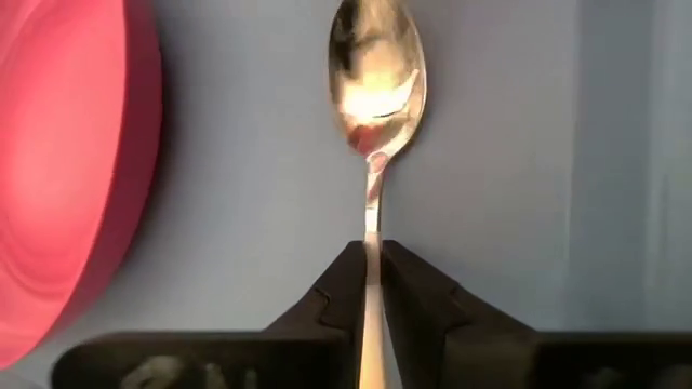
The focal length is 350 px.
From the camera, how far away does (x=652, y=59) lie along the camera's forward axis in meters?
0.084

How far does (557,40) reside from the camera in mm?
95

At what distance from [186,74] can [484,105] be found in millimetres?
135

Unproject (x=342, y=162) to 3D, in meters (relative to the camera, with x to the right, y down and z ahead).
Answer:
(-0.001, -0.012, 0.123)

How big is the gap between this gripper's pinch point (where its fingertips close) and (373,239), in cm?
0.5

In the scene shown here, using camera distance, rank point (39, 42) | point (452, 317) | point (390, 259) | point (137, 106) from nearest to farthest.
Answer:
point (452, 317) → point (390, 259) → point (137, 106) → point (39, 42)

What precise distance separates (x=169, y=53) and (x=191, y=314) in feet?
0.411

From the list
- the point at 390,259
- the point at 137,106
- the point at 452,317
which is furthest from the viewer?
the point at 137,106

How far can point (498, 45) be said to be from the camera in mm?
102

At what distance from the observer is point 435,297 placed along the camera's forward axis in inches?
2.66

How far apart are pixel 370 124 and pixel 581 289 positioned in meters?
0.073

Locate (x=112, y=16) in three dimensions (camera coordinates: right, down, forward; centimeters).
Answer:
(-12.8, -9.9, 19.0)

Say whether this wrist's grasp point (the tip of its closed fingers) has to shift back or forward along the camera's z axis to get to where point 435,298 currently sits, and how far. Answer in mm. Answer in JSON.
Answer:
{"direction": "back", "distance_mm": 42}

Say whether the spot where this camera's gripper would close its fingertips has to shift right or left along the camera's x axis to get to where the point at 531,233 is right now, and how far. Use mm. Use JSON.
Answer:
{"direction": "right", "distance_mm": 40}

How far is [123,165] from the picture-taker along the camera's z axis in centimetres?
13.7

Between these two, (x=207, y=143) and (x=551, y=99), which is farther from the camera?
(x=207, y=143)

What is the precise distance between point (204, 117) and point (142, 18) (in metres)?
0.046

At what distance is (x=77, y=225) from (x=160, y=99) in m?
0.102

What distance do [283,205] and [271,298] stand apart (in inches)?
1.41

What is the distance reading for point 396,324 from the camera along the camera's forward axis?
9.1 centimetres

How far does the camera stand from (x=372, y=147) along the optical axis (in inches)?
4.30

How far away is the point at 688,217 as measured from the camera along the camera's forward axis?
0.266 feet

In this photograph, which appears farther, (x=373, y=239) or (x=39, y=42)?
(x=39, y=42)

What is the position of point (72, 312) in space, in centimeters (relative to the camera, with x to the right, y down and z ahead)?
(-12.3, 5.3, 15.6)

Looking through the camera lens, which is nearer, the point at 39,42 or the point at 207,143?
the point at 207,143

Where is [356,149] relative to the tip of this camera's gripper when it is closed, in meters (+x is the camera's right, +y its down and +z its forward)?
(-0.007, -0.033, 0.002)

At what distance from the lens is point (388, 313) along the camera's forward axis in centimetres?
9.5
